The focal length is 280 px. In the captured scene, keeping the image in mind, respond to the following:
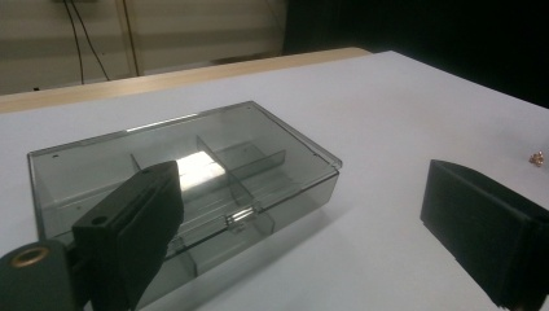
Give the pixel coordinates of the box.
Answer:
(259,149)

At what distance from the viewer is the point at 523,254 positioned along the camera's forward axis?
61 mm

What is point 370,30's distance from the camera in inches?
43.66

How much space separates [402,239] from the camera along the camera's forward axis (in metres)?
0.228

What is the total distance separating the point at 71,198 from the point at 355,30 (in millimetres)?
1226

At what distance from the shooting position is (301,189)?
0.200m

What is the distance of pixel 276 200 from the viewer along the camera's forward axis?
0.616 feet

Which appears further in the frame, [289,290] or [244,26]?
[244,26]

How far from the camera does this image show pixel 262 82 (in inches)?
17.17

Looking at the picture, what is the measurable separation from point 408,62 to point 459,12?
39.3 centimetres

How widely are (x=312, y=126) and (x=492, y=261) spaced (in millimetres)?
293

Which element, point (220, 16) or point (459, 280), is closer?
point (459, 280)

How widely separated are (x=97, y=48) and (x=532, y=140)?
4.981 feet

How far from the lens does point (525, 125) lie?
424 millimetres

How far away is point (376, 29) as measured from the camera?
1.085 metres

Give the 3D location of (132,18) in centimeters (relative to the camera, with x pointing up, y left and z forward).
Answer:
(62.9, 65.2, 128.1)

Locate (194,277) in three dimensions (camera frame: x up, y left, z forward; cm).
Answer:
(-8.0, 5.3, 18.4)
